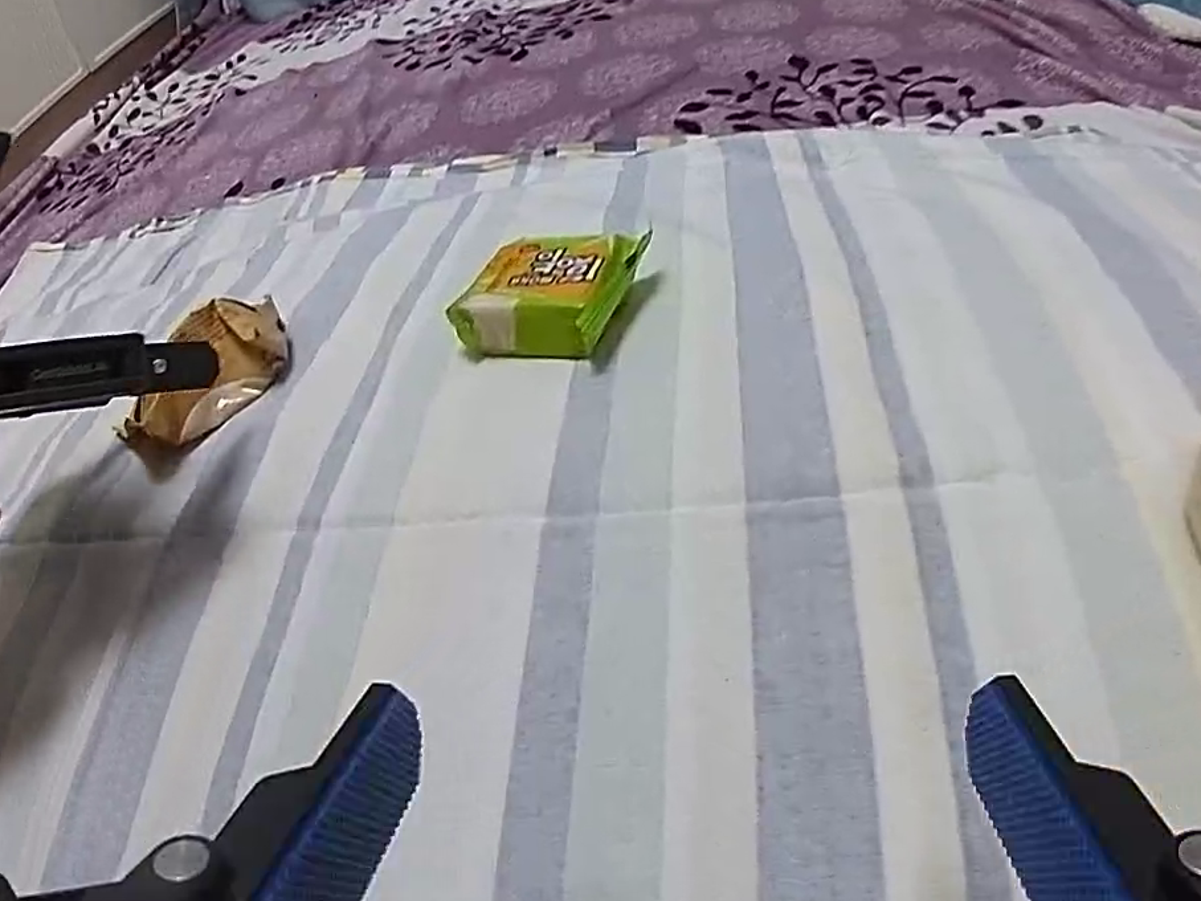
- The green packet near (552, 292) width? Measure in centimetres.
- 7.2 centimetres
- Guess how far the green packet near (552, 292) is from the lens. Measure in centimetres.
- 31.0 centimetres
